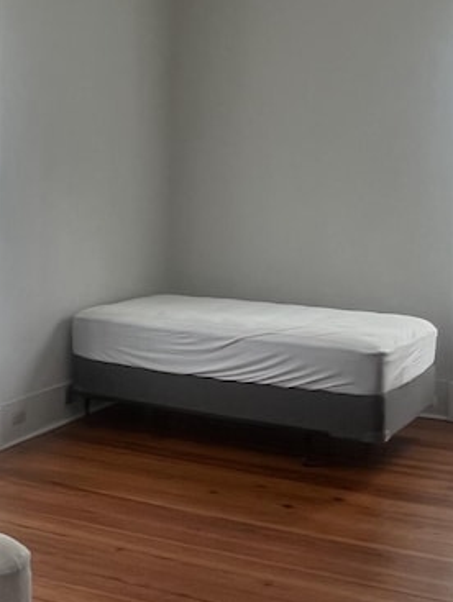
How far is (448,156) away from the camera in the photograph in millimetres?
5270

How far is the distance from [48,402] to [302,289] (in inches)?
67.7

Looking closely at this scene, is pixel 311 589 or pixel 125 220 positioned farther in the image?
pixel 125 220

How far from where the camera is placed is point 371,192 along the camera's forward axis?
549cm

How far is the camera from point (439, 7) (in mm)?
5202

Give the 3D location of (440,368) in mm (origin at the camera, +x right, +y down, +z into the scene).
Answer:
(1210, 374, 5424)

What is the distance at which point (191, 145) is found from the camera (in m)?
5.95

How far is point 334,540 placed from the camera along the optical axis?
11.9 ft

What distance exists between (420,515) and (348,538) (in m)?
0.42

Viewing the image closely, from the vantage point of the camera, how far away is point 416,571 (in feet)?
11.0

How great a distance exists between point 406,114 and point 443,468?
2024 millimetres

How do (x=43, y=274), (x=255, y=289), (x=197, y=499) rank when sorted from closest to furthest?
1. (x=197, y=499)
2. (x=43, y=274)
3. (x=255, y=289)

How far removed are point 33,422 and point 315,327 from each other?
1553mm

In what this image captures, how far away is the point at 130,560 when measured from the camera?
133 inches

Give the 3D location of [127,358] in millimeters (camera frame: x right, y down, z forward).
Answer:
(-528, 300, 4907)

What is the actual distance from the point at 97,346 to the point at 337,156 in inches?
72.6

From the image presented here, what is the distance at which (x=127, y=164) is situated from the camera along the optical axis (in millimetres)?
5504

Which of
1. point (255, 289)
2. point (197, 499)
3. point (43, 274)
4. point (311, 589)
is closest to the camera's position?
point (311, 589)

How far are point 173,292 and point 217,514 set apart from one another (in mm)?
2410

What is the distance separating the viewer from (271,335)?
4.61 metres

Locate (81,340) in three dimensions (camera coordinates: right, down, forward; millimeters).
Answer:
(-789, 210, 5002)

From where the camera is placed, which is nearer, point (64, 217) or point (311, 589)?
point (311, 589)

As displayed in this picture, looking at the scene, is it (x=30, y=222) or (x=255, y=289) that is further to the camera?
(x=255, y=289)
